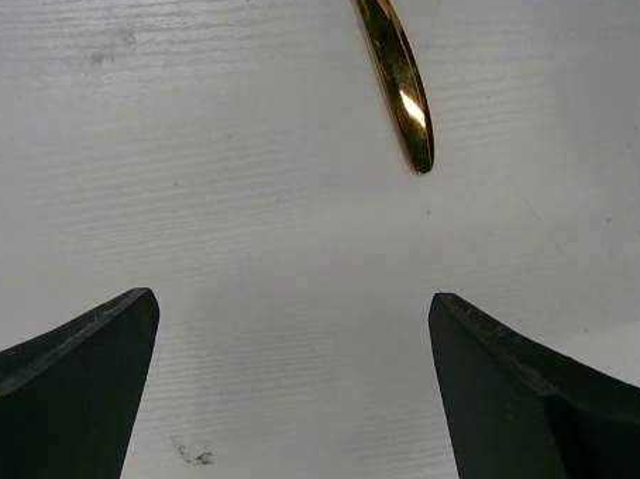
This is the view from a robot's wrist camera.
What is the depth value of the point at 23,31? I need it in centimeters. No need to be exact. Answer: The point at 23,31 appears at a camera distance of 22 cm.
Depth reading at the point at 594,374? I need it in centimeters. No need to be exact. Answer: The distance from the camera to the point at 594,374 is 9 cm.
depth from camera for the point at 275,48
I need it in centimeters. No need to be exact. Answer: Relative to the camera, the point at 275,48 sits at a depth of 23 cm.
